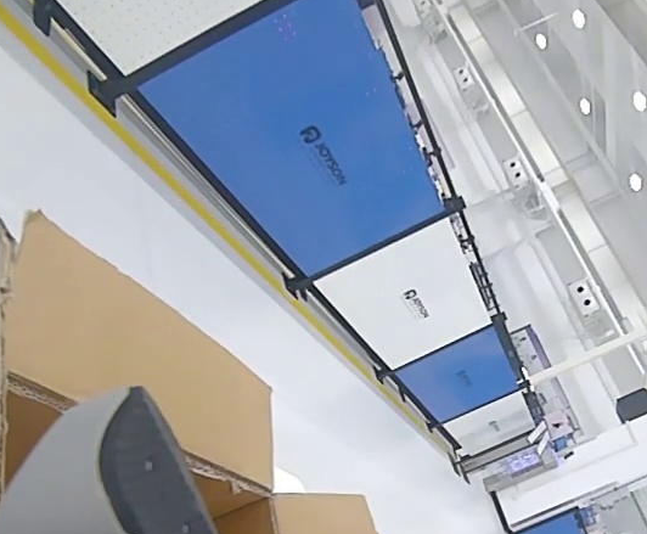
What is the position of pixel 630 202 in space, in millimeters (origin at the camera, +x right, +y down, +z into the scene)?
(3967, -920, 7356)

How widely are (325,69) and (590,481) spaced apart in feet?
16.040

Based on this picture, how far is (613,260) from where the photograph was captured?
7207 mm

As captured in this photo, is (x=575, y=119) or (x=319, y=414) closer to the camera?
(x=319, y=414)

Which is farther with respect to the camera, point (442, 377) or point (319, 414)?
point (442, 377)

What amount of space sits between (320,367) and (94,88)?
175.8cm

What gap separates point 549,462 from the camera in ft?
19.513

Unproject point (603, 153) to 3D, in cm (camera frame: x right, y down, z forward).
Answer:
(366.6, -155.2, 762.4)

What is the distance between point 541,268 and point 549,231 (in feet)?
1.733

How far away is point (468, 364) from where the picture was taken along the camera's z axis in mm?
4696

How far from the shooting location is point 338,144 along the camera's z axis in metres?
3.061

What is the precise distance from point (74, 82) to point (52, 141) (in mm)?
441

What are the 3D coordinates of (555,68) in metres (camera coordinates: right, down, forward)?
(3.124, -2.712, 8.161)

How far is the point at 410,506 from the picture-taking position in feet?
12.607

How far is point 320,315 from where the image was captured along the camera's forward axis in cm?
393.0

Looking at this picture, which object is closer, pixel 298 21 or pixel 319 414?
pixel 298 21

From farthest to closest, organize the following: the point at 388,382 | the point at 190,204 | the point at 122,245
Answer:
the point at 388,382 > the point at 190,204 > the point at 122,245

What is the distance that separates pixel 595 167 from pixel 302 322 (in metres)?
5.758

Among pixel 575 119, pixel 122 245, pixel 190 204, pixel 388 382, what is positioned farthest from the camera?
pixel 575 119

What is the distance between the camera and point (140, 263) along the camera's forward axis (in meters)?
2.306

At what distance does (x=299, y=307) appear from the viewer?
369.7cm

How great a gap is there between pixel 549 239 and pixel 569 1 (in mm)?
2917

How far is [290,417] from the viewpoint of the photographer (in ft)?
9.235
